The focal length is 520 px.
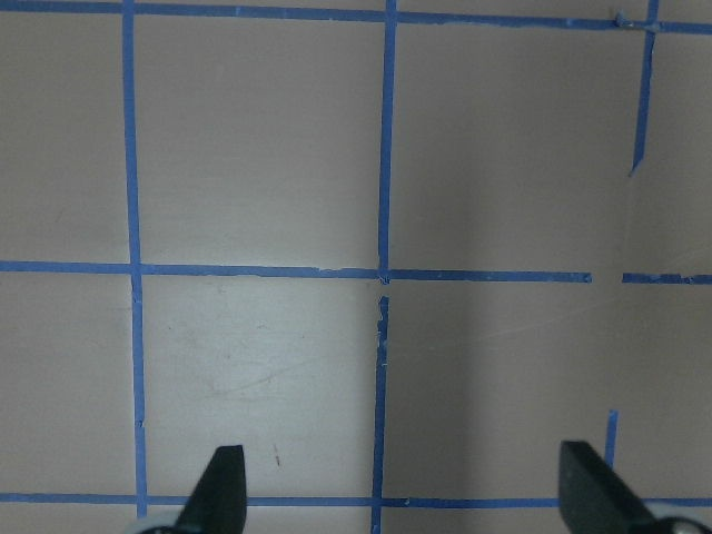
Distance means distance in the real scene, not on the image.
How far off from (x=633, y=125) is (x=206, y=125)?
1.326ft

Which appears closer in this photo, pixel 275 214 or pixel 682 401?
pixel 275 214

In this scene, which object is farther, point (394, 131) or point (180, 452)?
point (180, 452)

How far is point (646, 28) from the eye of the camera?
1.575 feet

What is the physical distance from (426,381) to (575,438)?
17.7cm

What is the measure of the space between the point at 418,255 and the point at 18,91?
403mm

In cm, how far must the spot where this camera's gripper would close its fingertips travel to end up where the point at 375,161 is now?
36.6

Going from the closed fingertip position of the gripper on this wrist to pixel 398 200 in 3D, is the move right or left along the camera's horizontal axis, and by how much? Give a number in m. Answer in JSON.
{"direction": "right", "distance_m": 0.026}

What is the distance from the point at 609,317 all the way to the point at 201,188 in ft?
1.373

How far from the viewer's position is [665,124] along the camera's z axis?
0.491m

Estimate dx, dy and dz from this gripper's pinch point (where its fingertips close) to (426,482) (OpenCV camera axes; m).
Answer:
(0.057, 0.163, 0.373)

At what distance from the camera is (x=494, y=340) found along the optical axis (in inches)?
20.28

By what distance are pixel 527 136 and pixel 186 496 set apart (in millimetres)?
495

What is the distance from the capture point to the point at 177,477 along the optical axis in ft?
1.725

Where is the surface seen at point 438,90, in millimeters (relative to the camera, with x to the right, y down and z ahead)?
(75, -167, 483)

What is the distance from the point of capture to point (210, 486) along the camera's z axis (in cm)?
12.2

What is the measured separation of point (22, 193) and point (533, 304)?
503 millimetres

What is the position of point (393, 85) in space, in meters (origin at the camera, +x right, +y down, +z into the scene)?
(0.032, -0.172, 0.481)

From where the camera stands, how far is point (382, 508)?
53.6 cm

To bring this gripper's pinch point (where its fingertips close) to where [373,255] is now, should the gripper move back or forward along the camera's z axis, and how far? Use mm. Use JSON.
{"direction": "forward", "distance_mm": 341}

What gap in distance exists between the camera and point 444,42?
18.78 inches

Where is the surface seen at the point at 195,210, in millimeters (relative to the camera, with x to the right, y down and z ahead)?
(-156, -56, 492)

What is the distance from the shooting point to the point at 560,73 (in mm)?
483

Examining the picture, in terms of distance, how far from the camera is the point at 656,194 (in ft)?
1.639
